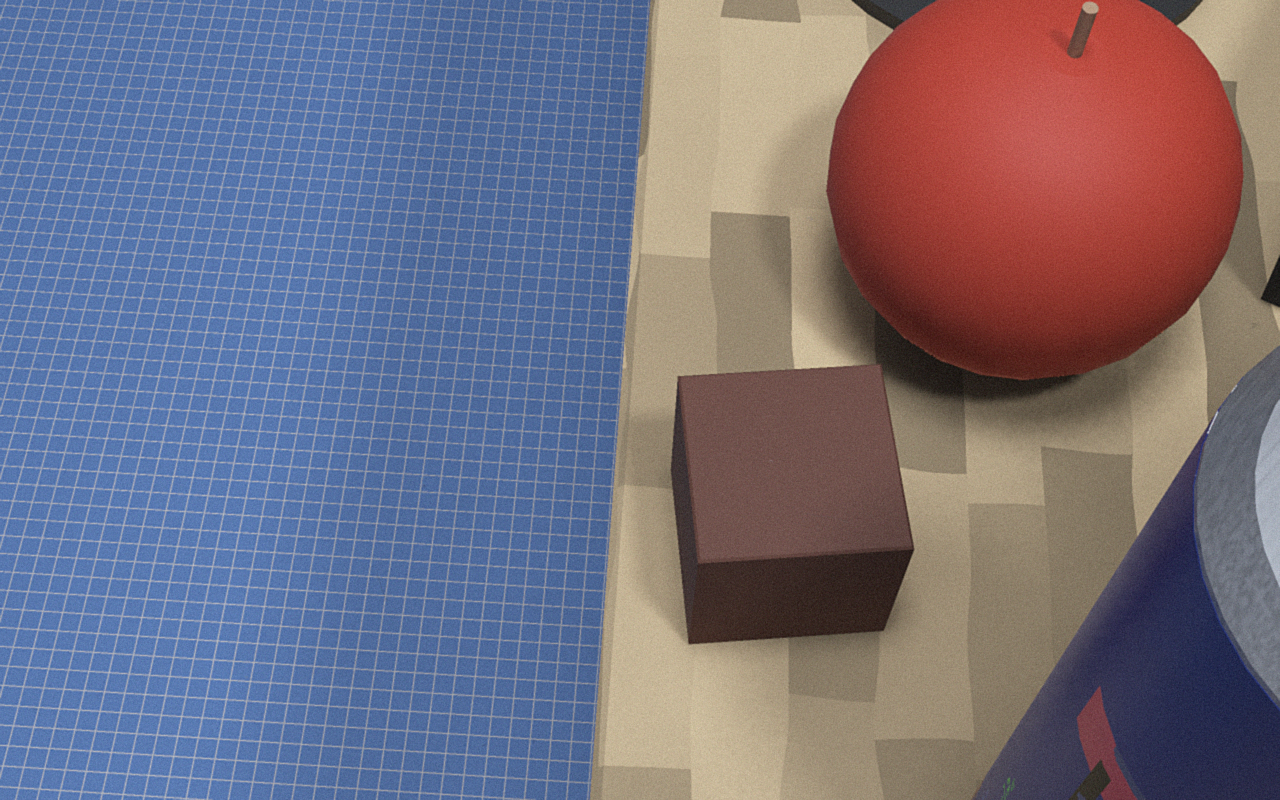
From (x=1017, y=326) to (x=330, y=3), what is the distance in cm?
130.0

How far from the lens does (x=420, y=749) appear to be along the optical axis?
1143 millimetres

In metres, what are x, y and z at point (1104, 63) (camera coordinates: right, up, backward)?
(0.074, 0.054, -0.267)

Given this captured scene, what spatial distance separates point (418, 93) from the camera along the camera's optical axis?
56.48 inches

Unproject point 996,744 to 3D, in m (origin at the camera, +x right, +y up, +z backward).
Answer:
(0.059, -0.057, -0.278)

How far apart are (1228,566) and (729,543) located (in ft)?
0.378

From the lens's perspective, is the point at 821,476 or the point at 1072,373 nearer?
the point at 821,476

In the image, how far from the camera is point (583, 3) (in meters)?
1.490

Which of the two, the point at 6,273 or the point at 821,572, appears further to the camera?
the point at 6,273

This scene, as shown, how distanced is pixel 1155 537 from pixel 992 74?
119mm

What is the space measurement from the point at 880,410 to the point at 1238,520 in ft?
0.397

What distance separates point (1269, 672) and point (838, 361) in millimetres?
173

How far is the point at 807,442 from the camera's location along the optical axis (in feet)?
0.879

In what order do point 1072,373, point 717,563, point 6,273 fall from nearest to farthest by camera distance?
point 717,563 → point 1072,373 → point 6,273

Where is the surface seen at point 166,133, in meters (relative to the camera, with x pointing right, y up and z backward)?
(-0.397, 0.223, -1.407)

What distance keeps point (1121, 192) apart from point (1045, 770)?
0.327 feet

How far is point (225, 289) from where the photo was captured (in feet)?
4.362

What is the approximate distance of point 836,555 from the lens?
259 millimetres

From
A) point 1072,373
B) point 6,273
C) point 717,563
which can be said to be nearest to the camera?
point 717,563

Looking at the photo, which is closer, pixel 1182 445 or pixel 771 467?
pixel 771 467

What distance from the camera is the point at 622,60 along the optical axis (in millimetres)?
1458

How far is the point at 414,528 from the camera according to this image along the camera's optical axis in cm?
122.7

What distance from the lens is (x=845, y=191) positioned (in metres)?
0.286
